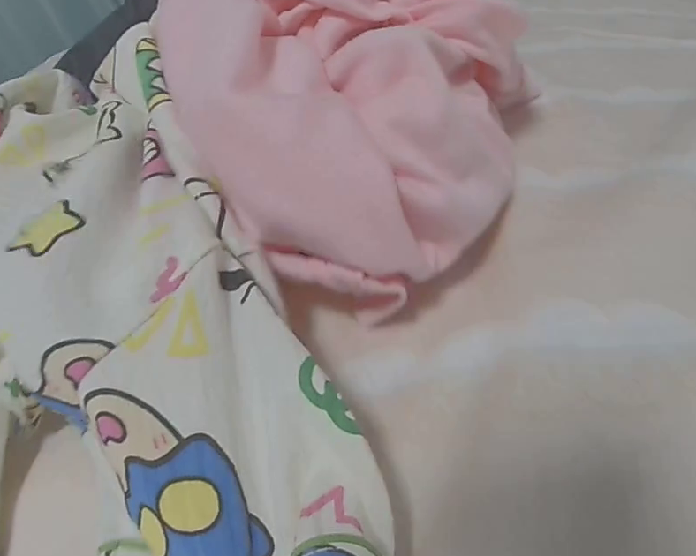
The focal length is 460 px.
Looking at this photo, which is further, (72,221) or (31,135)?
(31,135)

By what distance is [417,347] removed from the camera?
0.130 m

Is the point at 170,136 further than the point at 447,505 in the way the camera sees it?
Yes

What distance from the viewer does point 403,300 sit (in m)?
0.132

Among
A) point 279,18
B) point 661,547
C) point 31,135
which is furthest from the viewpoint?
point 31,135

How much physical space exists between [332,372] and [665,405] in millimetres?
91

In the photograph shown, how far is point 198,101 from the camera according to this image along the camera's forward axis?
5.11 inches

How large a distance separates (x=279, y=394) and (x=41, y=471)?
0.368 feet

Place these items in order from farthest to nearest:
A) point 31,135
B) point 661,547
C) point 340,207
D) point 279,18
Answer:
point 31,135 → point 279,18 → point 340,207 → point 661,547

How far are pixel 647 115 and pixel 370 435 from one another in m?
0.193

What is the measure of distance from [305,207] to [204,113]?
0.140ft

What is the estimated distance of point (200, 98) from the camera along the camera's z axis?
0.427 ft

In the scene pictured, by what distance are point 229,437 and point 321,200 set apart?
0.063 meters

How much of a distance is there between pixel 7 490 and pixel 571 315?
201 mm

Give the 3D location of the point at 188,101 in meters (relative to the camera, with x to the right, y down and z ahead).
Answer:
(-0.044, -0.053, 0.130)

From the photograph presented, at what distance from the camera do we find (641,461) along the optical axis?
0.307 feet

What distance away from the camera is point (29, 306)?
0.358 feet

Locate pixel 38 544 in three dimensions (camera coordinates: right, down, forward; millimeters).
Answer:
(-102, 79, 110)

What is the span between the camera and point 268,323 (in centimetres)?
9.8

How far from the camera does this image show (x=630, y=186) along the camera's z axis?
15.8 centimetres

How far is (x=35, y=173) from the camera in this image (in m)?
0.139

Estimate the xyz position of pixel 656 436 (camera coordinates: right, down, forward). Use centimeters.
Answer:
(7.7, 3.3, 9.7)

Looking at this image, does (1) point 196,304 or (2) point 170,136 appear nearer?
(1) point 196,304
